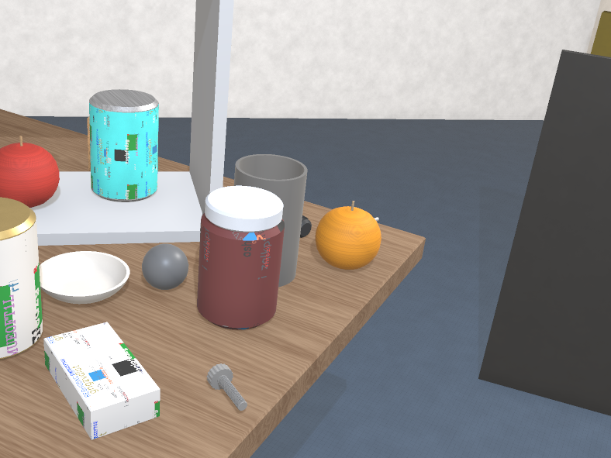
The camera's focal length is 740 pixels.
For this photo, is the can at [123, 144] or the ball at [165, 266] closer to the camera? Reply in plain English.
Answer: The ball.
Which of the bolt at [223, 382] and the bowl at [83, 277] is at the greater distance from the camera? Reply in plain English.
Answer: Farther: the bowl
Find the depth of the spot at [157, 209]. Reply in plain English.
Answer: About 814mm.
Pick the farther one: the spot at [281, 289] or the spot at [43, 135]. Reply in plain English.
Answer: The spot at [43, 135].
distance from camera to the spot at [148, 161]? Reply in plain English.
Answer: 814mm, roughly.
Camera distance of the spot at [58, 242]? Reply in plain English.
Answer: The spot at [58, 242] sits about 744mm away.
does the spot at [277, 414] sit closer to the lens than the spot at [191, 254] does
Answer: yes
